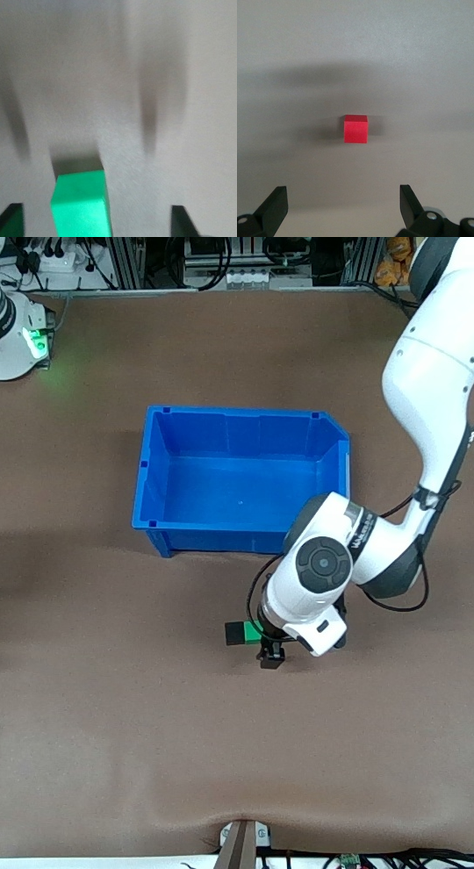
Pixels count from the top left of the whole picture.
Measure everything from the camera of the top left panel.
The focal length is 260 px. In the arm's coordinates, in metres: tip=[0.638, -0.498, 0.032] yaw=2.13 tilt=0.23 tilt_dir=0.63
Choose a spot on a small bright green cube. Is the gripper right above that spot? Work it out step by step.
Small bright green cube: at (80, 215)
Going straight down, the gripper lands at: (97, 222)
Gap right in the image: about -0.011 m
Gap up in the image: about 0.006 m
Image right, in the arm's axes = (cos(yaw), sin(yaw)) = (cos(2.13), sin(2.13)) = (-0.531, 0.848)
Image up, in the arm's axes = (-sin(yaw), cos(yaw)) = (-0.848, -0.531)
Move = gap right * image right + gap up * image up = -0.011 * (-0.531, 0.848) + 0.006 * (-0.848, -0.531) = (0.001, -0.013) m
Target = tip + move = (0.638, -0.498) + (0.001, -0.013) = (0.639, -0.511) m
Length of the move = sqrt(0.001^2 + (-0.013)^2) = 0.013 m
Lined up (within 0.02 m)? 0.013 < 0.02, so yes
